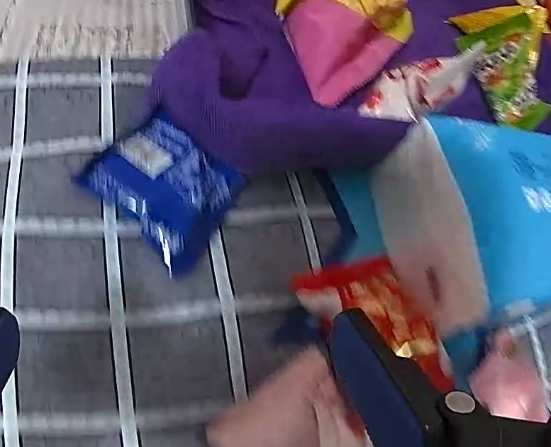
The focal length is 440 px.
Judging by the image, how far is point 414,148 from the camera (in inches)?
7.22

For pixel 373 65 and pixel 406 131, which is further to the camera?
pixel 373 65

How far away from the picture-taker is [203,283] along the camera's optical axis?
0.556ft

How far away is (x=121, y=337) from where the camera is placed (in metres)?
0.15

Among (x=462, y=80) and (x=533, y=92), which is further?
(x=533, y=92)

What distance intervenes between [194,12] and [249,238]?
0.12 m

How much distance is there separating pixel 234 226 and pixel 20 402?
0.366 feet

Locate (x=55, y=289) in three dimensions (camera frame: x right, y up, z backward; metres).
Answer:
(-0.082, -0.026, -0.149)

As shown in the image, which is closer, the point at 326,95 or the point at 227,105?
the point at 227,105

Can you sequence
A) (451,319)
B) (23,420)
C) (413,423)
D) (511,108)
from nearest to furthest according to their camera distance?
(413,423), (23,420), (451,319), (511,108)

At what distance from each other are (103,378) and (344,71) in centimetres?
19.8

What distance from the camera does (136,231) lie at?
0.17 metres

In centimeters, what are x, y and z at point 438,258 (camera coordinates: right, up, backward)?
(6.7, -1.5, -16.8)

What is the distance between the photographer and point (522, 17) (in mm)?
249

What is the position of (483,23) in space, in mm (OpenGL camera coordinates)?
(184, 159, -310)

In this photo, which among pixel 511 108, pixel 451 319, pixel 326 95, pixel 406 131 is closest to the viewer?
pixel 451 319

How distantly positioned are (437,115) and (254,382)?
13.2cm

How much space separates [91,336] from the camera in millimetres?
146

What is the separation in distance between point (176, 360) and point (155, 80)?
0.395 ft

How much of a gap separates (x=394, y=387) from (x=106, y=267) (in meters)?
0.12

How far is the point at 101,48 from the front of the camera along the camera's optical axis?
216 millimetres

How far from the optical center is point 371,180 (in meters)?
0.22

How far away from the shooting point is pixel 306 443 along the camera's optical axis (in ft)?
0.45
